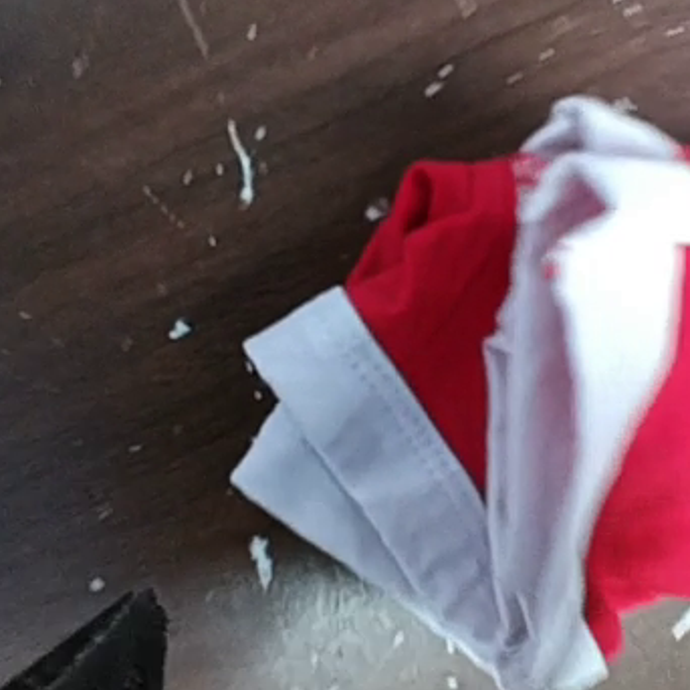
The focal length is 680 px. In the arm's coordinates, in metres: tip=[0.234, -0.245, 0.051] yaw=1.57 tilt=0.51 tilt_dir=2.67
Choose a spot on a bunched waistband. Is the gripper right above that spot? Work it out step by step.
Bunched waistband: pixel (388, 477)
Going straight down, the gripper lands at: (432, 599)
Error right in the picture ≈ -0.007 m
Error up in the picture ≈ 0.022 m
Picture right, in the arm's axes = (cos(yaw), sin(yaw)) = (cos(1.57), sin(1.57)) = (0.001, 1.000)
Picture up, in the arm's axes = (-sin(yaw), cos(yaw)) = (-1.000, 0.001)
Move = error right × picture right + error up × picture up = -0.007 × (0.001, 1.000) + 0.022 × (-1.000, 0.001) = (-0.022, -0.007) m
Goal = tip + move = (0.234, -0.245) + (-0.022, -0.007) = (0.212, -0.252) m
Distance to move = √((-0.022)² + (-0.007)²) = 0.023 m
Lined up (within 0.02 m)? 0.023 ≥ 0.02, so no
